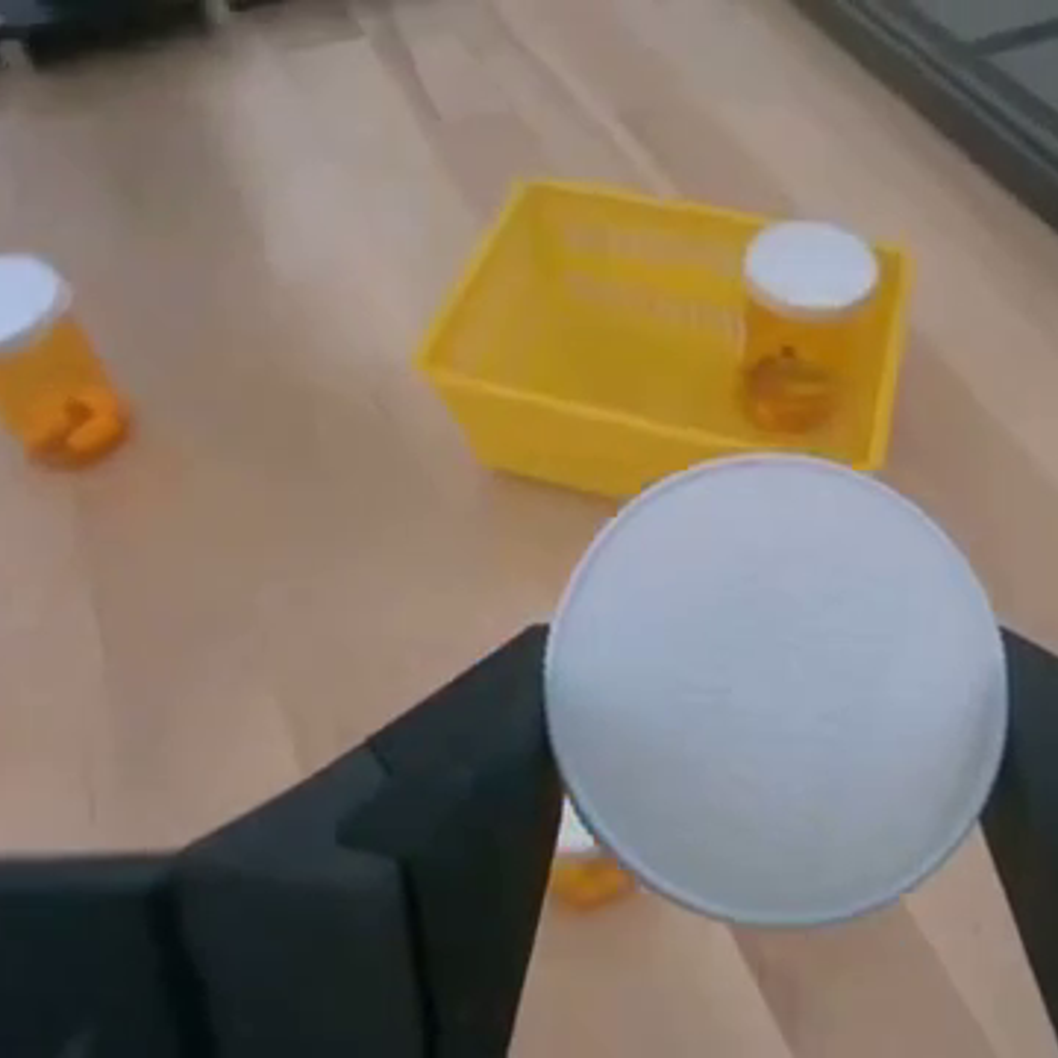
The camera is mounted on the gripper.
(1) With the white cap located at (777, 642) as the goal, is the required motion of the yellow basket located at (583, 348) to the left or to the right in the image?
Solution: right
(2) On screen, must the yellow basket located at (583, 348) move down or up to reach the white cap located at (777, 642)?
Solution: down
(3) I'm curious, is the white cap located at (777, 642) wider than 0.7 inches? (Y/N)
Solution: Y
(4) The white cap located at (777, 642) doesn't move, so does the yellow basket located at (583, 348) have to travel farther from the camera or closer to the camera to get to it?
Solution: closer
